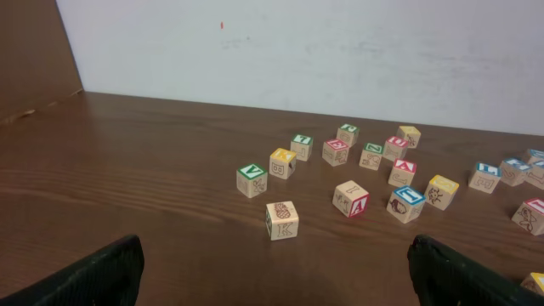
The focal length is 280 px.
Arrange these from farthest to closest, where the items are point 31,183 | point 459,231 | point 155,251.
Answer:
point 31,183
point 459,231
point 155,251

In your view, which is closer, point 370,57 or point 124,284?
point 124,284

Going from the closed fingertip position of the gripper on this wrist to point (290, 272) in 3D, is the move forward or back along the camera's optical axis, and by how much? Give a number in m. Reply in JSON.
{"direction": "forward", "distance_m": 0.179}

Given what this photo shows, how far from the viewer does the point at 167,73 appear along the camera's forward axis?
2.043ft

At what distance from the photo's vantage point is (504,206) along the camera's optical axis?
37.5 centimetres

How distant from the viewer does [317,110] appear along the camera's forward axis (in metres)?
0.621

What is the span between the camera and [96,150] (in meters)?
0.443

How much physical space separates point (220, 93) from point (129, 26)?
0.232 meters

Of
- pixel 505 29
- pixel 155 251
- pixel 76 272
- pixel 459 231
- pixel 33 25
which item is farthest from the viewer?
pixel 33 25

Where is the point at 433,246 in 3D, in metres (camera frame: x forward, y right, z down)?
(0.082, 0.048, 0.028)

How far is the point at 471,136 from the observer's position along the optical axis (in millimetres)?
562

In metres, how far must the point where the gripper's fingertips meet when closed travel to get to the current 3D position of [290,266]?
0.203

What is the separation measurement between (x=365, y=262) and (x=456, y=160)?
1.002 ft

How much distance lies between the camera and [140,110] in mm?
588

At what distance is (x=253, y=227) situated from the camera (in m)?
0.322

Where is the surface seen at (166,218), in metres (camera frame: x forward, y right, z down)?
(0.326, -0.127, 0.077)

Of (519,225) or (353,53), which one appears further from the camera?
(353,53)

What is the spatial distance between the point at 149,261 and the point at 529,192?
0.525 m

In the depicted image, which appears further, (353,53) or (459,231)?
(353,53)

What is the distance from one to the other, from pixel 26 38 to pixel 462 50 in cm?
83.4

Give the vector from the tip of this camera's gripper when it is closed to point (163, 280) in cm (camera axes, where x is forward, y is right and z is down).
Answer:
(16.3, -10.3, 8.6)

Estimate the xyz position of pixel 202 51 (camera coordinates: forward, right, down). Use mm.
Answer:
(588, -152, -218)

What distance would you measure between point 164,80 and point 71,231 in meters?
0.419

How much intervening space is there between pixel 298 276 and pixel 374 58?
0.453 meters

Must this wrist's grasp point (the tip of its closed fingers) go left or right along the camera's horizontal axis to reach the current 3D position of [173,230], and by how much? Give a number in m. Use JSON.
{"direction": "left", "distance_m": 0.112}

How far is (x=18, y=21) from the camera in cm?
50.8

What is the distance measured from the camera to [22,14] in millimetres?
515
